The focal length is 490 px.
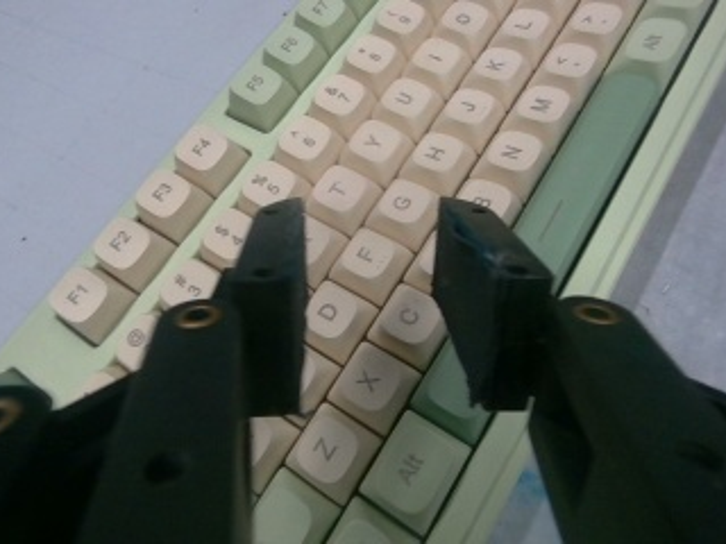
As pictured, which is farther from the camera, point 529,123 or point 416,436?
point 529,123

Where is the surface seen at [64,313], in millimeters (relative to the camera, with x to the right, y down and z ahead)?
(-84, 12, 134)

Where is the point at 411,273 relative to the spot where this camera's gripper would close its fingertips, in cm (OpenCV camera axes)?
(1.2, 0.5, 2.4)

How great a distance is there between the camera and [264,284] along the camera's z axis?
3.02 inches

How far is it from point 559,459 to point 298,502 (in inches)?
2.44

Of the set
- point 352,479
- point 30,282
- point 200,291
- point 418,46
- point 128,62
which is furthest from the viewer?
point 128,62

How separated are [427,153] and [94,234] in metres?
0.140

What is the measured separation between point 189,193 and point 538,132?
10.5 cm

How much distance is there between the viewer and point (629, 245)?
13.3cm

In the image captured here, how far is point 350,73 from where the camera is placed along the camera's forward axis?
6.36 inches

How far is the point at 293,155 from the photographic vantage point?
148 millimetres

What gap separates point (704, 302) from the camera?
142mm

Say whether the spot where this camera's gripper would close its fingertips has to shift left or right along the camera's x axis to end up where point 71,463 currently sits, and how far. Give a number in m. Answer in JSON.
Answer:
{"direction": "left", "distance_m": 0.037}

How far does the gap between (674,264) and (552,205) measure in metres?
0.048

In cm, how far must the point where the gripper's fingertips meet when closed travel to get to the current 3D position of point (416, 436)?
4.4

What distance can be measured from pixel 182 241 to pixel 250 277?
0.268 ft

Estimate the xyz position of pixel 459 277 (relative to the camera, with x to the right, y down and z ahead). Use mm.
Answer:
(18, 1, 95)

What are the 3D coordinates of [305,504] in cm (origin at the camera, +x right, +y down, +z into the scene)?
(-1.3, 5.2, 11.0)

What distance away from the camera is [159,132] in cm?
21.5

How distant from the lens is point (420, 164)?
143 mm

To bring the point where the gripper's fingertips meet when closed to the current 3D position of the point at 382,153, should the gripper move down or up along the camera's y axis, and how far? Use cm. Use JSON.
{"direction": "up", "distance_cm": 3.1}

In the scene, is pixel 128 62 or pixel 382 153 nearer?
pixel 382 153

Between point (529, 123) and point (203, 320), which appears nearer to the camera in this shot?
point (203, 320)

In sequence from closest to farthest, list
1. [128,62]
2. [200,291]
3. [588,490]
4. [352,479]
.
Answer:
[588,490], [352,479], [200,291], [128,62]

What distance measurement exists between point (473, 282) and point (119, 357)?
93mm

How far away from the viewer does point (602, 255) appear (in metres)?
0.132

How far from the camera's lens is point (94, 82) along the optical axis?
0.239 meters
